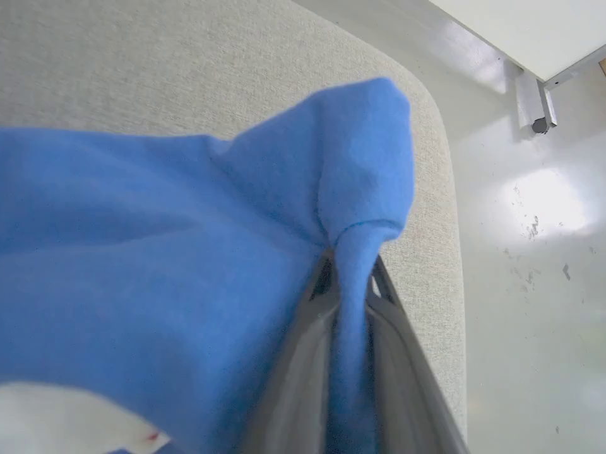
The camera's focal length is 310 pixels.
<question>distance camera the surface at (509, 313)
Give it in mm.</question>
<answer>Around 794 millimetres.</answer>
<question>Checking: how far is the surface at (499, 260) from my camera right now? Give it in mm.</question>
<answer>Approximately 829 millimetres.</answer>
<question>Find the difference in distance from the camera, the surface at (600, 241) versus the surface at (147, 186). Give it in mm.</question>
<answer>The gap is 952 millimetres.</answer>
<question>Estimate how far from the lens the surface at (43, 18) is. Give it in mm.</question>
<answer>Looks like 164 millimetres.</answer>
